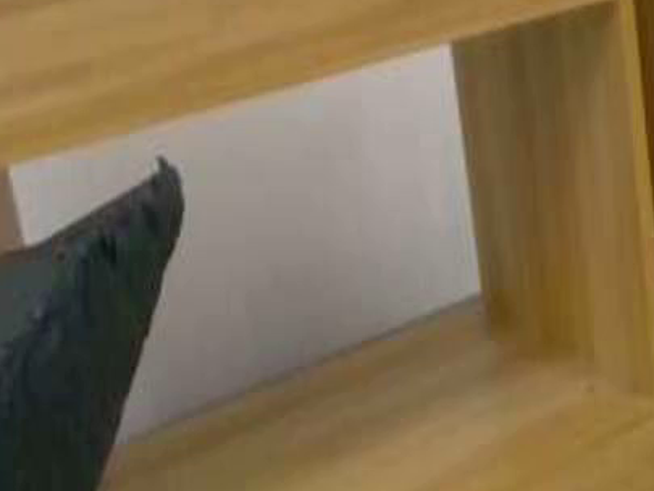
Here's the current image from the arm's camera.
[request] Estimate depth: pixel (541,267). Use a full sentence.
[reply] Pixel (541,267) is at a depth of 88.4cm.
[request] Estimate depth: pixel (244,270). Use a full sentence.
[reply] Pixel (244,270) is at a depth of 110.2cm.
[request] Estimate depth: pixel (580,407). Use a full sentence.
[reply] Pixel (580,407) is at a depth of 75.8cm.
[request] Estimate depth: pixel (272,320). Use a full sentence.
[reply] Pixel (272,320) is at a depth of 112.2cm.
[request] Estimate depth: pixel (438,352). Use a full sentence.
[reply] Pixel (438,352) is at a depth of 95.9cm.
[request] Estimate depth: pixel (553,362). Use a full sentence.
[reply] Pixel (553,362) is at a depth of 85.3cm.
